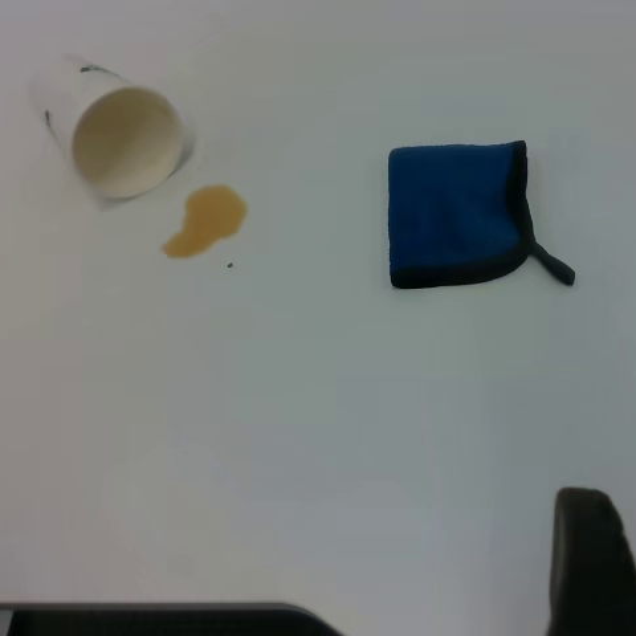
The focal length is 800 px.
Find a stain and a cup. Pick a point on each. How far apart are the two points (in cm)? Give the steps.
Stain: at (216, 211), depth ≈ 62.4 cm
Cup: at (117, 129), depth ≈ 61.8 cm
Gap in the image plane ≈ 9.6 cm
Depth gap = 62.4 − 61.8 = 0.6 cm
Total distance = √(gap in the image plane² + depth gap²) = √(9.6² + 0.6²) = 9.6 cm
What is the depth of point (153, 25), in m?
0.74
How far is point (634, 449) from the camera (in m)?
0.50
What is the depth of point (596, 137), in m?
0.64
